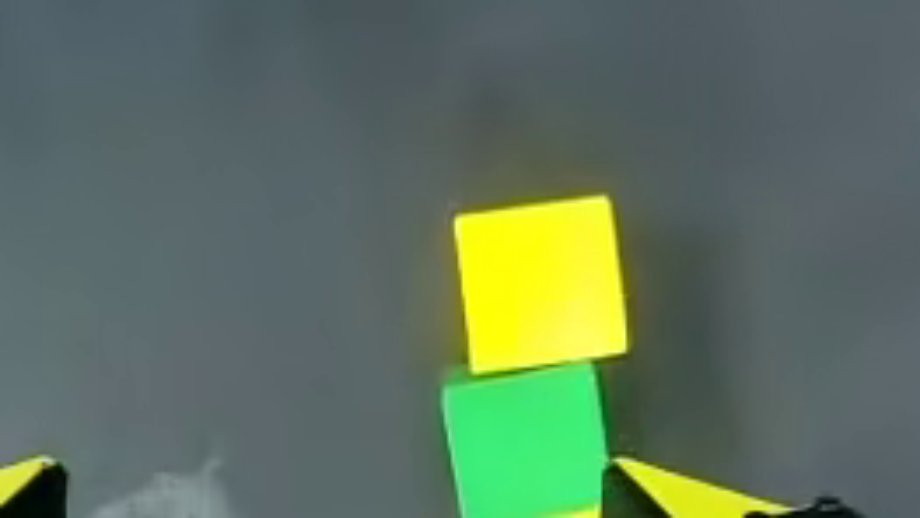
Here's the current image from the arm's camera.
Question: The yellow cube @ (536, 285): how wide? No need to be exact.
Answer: 1 inch, roughly.

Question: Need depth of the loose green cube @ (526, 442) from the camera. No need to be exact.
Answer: Depth: 5 inches.

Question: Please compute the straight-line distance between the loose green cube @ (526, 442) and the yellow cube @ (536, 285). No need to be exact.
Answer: I'd say 1 inch.

